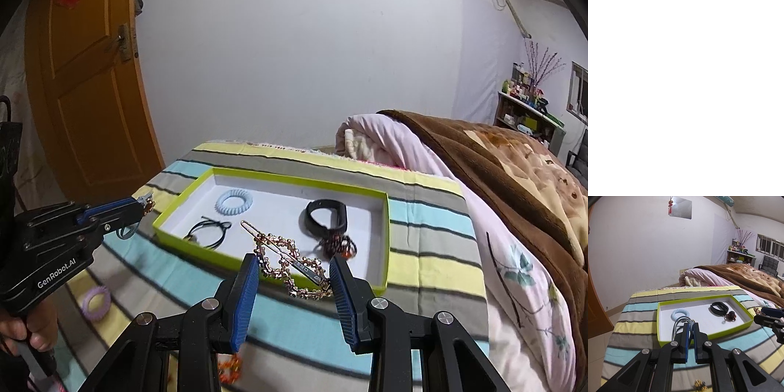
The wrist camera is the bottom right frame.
viewer distance to the point at 758,254: 177.6 cm
which farther the point at 688,225 vs the point at 737,262: the point at 737,262
viewer distance to the point at 658,256: 116.0 cm
distant one of the point at 659,280, the point at 718,287: the point at 659,280
dist the point at 688,225 to the point at 718,287: 130.0 cm
camera-to-point at 729,289 distance: 44.9 cm
